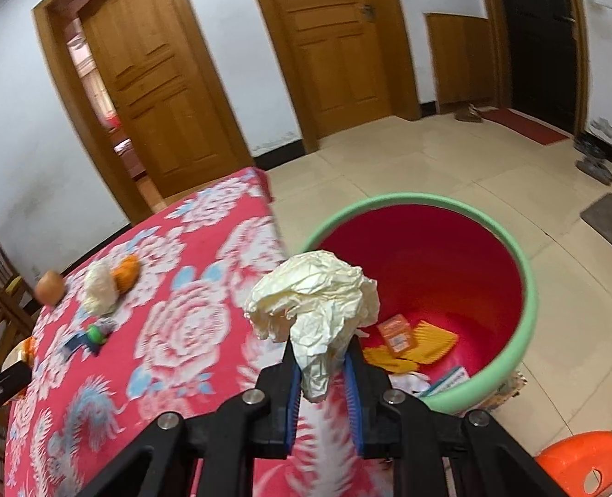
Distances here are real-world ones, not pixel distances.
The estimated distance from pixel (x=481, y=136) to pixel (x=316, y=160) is 1.1 meters.
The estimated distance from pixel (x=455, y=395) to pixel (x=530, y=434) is 0.6 meters.
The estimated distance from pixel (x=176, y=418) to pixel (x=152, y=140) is 2.3 meters.
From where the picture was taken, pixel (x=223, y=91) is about 1.5 meters away.
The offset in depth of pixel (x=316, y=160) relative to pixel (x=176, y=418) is 1.7 meters.
